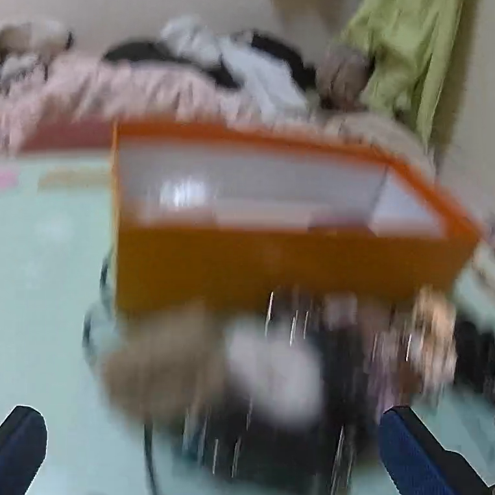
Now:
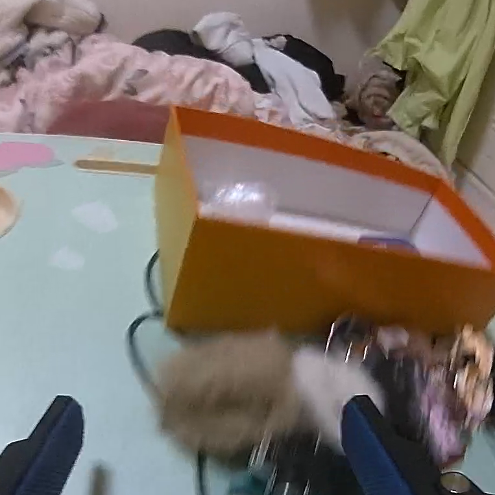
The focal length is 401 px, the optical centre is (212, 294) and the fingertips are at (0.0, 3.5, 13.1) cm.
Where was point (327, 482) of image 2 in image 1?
[269, 450]
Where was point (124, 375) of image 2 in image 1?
[80, 372]
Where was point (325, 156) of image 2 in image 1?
[271, 150]
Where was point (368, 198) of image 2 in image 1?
[320, 185]
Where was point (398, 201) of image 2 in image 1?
[351, 184]
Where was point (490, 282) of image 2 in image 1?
[445, 251]
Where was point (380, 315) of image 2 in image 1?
[324, 293]
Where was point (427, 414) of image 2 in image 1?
[376, 382]
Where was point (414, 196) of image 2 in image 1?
[368, 178]
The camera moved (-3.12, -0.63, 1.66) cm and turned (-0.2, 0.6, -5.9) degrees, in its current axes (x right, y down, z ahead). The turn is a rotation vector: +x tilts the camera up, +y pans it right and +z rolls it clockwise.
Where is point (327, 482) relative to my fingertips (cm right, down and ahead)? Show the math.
Match in image 1: (269, 450)
Lens distortion: too large to triangulate
Depth ≈ 12.7 cm
Right of the camera ≈ 4.1 cm
Down from the camera ≈ 6.7 cm
From the fingertips = (right, down, depth) - fingertips = (4.1, 6.7, 12.7) - (0.0, 3.5, 13.1) = (4.1, 3.2, -0.4) cm
Would closing now pinch that exact spot? no
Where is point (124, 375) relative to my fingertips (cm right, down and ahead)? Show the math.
Match in image 1: (80, 372)
Lens distortion: too large to triangulate
Depth ≈ 16.7 cm
Right of the camera ≈ -3.8 cm
Down from the camera ≈ 3.5 cm
From the fingertips = (right, down, depth) - fingertips = (-3.8, 3.5, 16.7) - (0.0, 3.5, 13.1) = (-3.8, 0.0, 3.6) cm
Would closing now pinch that exact spot? no
